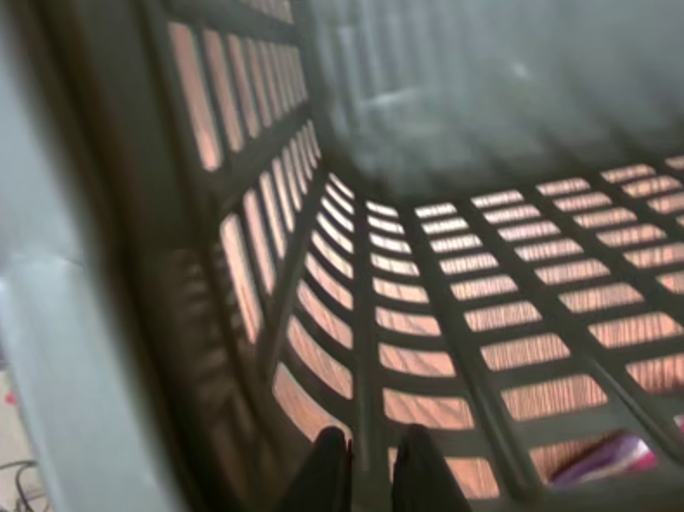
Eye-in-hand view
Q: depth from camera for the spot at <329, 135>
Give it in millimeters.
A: About 347 millimeters
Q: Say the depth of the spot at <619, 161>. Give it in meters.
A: About 0.357 meters
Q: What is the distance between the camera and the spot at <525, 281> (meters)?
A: About 0.247 meters
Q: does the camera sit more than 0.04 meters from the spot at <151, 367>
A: Yes
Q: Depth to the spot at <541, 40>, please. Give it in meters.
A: About 0.336 meters
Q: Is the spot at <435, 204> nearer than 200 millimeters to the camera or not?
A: No
